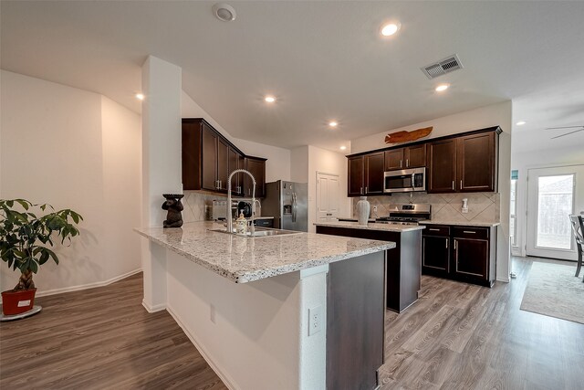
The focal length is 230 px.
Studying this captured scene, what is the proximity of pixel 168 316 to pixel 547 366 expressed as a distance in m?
3.12

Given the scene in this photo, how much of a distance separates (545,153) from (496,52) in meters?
4.37

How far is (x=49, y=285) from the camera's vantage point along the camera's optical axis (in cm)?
286

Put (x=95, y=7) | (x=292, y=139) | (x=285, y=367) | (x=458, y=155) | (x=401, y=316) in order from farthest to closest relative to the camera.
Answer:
(x=292, y=139) → (x=458, y=155) → (x=401, y=316) → (x=95, y=7) → (x=285, y=367)

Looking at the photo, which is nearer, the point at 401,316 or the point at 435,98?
the point at 401,316

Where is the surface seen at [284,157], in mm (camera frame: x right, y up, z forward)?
(-211, 1016, 6320)

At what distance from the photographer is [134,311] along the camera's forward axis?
2414 mm

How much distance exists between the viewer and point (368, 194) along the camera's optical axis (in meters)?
5.02

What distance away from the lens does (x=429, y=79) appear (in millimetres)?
2830

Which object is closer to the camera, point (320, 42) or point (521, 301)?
point (320, 42)

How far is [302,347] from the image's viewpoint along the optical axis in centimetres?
98

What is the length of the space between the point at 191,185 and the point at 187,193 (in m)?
0.59

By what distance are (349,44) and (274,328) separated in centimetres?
239

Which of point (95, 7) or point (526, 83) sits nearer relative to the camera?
point (95, 7)

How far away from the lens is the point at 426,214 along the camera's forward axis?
427cm

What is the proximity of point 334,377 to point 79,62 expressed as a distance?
364 centimetres

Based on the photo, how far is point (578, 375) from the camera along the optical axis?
155 cm

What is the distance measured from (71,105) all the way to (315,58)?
316cm

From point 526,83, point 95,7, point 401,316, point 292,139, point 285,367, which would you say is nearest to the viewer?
point 285,367

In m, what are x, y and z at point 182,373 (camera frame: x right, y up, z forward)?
(-0.74, -1.20, 1.56)

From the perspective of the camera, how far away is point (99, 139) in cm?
323

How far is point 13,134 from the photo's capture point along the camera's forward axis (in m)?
2.67

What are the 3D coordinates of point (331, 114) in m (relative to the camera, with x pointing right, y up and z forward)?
(0.68, 1.37, 3.98)
